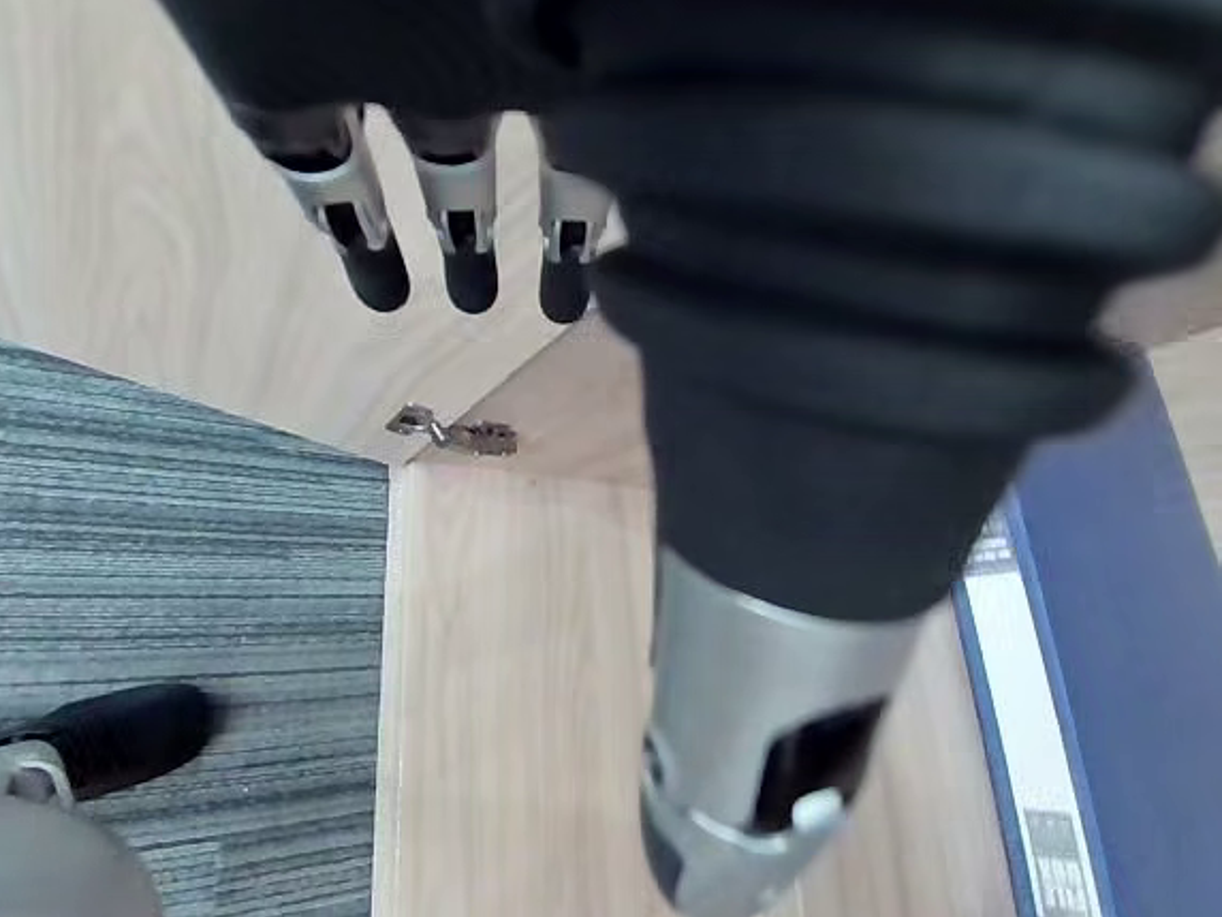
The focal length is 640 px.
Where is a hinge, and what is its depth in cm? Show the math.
Location: (488, 437)
Opposite edges: (393, 418), (516, 446)
Span in the image = sqrt((516 - 393)**2 + (446 - 418)**2) = 126 px
True span ~ 9.9 cm
Distance from the camera = focal length * true span / span in the image = 640 * 9.9 / 126 = 50.3 cm
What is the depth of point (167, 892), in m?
0.467
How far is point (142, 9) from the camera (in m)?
0.198
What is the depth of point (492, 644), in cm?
57.5
